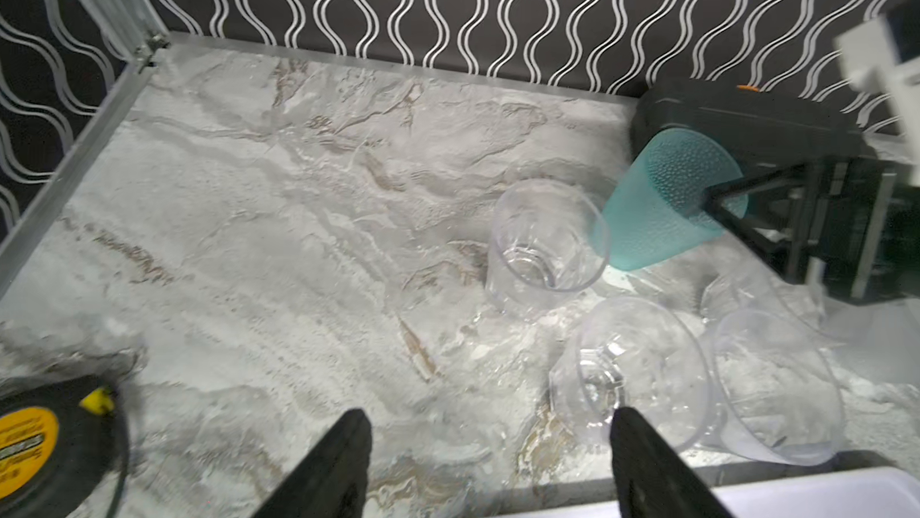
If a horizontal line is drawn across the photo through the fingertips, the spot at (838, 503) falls below it.
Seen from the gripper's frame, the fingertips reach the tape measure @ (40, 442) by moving 241 mm left, 106 mm down and 68 mm forward.
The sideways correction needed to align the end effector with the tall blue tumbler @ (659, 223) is 120 mm right.
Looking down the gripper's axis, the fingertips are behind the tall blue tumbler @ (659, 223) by 182 mm.
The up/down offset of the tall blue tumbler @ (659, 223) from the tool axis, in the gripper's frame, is 44 mm down.
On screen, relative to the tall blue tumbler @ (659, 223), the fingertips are lower.
